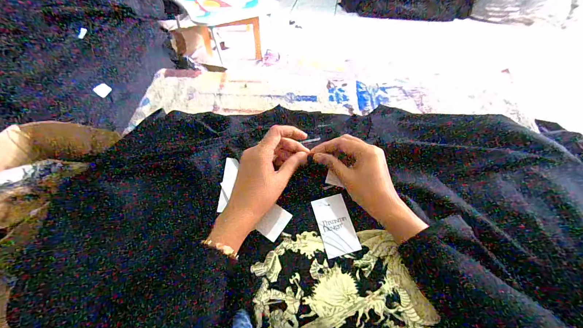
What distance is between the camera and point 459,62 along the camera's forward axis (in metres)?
1.432

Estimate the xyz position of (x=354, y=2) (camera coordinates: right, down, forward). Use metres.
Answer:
(0.438, -1.123, 1.942)

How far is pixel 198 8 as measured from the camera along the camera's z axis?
1.170 metres

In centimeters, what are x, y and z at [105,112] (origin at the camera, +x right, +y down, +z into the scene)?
(-51.4, -14.3, 77.2)

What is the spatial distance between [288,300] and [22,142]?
25.84 inches

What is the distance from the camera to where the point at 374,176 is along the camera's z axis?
1.152 ft

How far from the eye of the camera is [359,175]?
36.1 cm

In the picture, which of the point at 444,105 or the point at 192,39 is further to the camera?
the point at 192,39

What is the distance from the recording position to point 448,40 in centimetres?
160.0

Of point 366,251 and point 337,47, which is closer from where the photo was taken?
point 366,251

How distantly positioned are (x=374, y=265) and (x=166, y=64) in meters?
0.971

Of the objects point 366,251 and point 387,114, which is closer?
point 366,251

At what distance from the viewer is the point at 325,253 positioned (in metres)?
0.361

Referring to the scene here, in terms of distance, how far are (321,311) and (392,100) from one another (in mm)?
391

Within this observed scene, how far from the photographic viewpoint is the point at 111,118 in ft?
2.590

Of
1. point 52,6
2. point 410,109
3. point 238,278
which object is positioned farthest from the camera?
point 52,6

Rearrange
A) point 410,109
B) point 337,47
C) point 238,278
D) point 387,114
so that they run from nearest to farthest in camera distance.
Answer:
point 238,278 < point 387,114 < point 410,109 < point 337,47

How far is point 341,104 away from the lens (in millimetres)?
531

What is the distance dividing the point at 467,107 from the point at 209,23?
101.1 cm

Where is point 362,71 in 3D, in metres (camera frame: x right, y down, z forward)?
(0.330, -0.431, 1.297)

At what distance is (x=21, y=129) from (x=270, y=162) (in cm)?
59.2

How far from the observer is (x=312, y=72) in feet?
4.309
